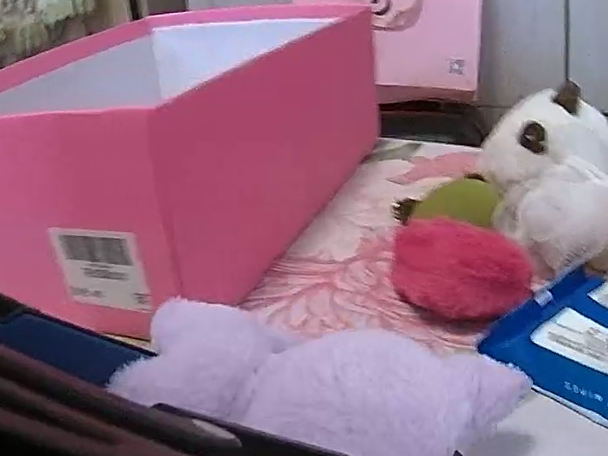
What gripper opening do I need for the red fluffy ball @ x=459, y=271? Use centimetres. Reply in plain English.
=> A gripper closing on the red fluffy ball @ x=459, y=271 needs an opening of about 4.1cm.
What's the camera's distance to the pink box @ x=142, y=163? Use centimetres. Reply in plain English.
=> The z-distance from the camera to the pink box @ x=142, y=163 is 22.6cm.
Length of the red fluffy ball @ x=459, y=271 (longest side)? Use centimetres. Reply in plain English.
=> Along its longest axis, the red fluffy ball @ x=459, y=271 measures 6.3cm.
